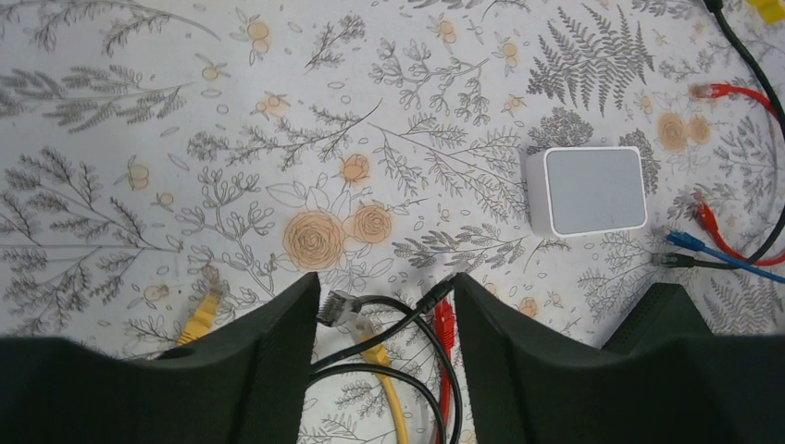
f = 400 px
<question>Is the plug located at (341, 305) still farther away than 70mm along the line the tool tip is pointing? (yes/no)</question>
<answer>no</answer>
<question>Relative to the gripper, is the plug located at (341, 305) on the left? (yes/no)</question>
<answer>yes</answer>
